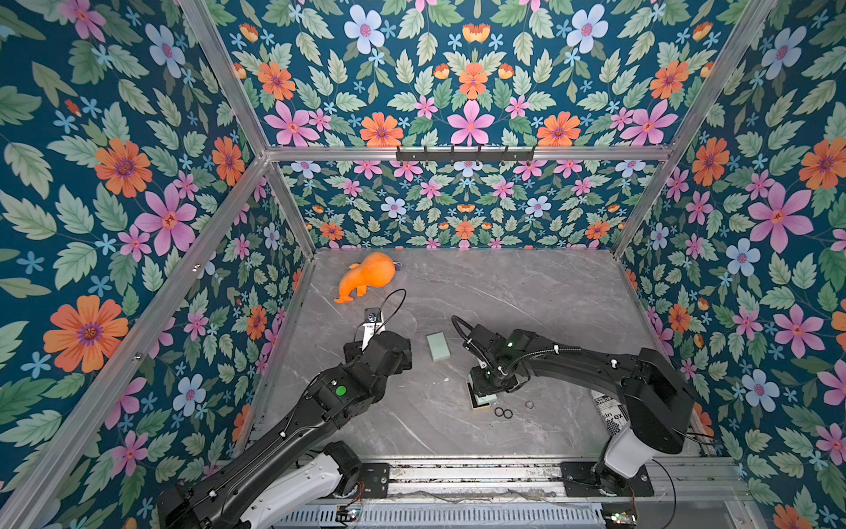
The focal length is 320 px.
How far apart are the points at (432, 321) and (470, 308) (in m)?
0.131
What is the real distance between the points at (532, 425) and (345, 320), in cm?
63.2
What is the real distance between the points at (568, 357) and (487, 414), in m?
0.395
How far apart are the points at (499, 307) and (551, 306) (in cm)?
17.2
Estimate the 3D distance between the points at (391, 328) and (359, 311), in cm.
12.7
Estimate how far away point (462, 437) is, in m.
0.818
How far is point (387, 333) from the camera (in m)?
0.589
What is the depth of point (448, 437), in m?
0.820
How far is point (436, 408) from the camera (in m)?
0.862
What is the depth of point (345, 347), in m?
0.683
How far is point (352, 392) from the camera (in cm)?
50.8
